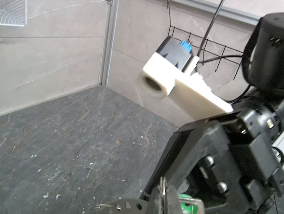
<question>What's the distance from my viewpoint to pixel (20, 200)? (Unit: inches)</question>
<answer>Roughly 16.7 inches.</answer>
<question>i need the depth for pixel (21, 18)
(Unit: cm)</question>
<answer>Roughly 48.5 centimetres.</answer>
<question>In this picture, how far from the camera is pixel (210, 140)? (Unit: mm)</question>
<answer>Roughly 132 millimetres.</answer>
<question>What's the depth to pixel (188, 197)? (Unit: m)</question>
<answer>Roughly 0.126 metres.</answer>
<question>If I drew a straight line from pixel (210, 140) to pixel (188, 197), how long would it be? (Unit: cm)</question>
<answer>Roughly 4.2 centimetres.</answer>
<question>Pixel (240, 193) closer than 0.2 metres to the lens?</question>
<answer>Yep.</answer>
